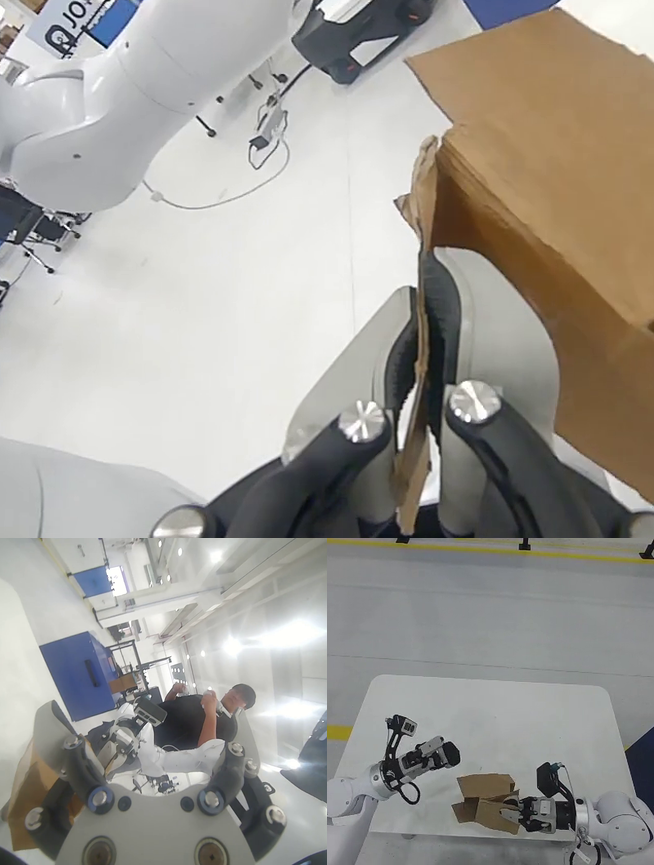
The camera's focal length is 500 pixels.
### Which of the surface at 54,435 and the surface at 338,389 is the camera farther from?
The surface at 54,435 is further away.

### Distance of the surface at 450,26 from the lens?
Somewhere near 215 centimeters.

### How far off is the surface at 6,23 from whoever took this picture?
Roughly 506 centimeters from the viewpoint.

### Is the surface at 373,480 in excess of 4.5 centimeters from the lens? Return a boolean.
true

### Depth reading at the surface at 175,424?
It's about 199 centimeters away.

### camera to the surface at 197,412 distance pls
The surface at 197,412 sits about 193 centimeters away.

